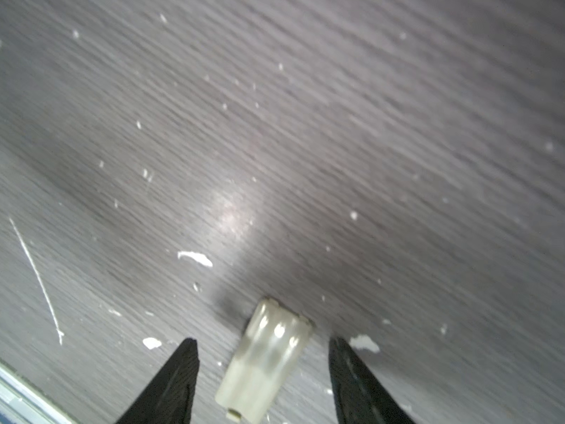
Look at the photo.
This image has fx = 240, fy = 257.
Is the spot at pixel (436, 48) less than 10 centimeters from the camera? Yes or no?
Yes
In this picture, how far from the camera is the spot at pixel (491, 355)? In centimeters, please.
8.7
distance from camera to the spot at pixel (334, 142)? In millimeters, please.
76
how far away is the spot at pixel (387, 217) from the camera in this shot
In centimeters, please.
8.0
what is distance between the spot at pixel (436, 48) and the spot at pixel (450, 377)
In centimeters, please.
10.3
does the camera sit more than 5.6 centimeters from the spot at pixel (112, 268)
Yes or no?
Yes
